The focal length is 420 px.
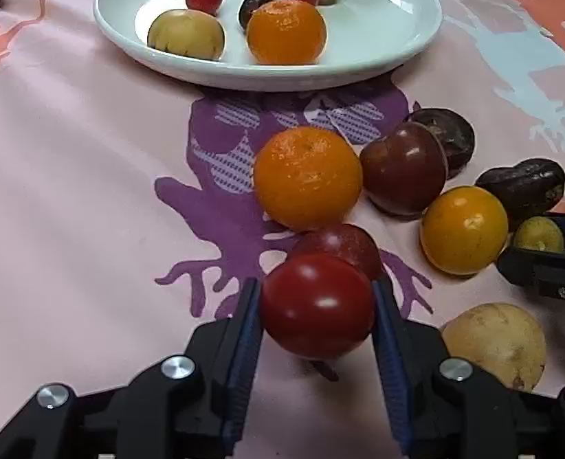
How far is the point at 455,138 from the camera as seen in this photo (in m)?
0.199

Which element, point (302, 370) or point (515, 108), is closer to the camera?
point (302, 370)

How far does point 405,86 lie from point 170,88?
0.146 m

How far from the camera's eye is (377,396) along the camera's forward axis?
145mm

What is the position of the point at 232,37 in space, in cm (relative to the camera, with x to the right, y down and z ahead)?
(-3.5, -12.9, 26.4)

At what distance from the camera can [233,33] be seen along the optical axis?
0.874ft

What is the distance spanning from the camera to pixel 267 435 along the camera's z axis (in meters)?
0.135

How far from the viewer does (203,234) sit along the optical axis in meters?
0.178

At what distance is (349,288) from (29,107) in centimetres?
22.0

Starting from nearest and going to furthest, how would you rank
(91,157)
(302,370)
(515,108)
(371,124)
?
(302,370) → (91,157) → (371,124) → (515,108)

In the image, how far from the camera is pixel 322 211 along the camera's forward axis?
0.534ft

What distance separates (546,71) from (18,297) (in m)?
0.383

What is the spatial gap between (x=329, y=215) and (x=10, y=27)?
0.314 metres

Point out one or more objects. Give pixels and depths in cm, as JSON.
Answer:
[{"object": "pink printed tablecloth", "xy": [6, 192], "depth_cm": 18.0}, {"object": "round red tomato", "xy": [317, 307], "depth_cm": 10.4}]

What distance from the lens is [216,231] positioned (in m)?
0.180

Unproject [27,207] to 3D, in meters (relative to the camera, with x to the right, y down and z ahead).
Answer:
(-0.123, -0.007, 0.177)

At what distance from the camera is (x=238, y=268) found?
0.171 meters

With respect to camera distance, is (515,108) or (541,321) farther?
(515,108)
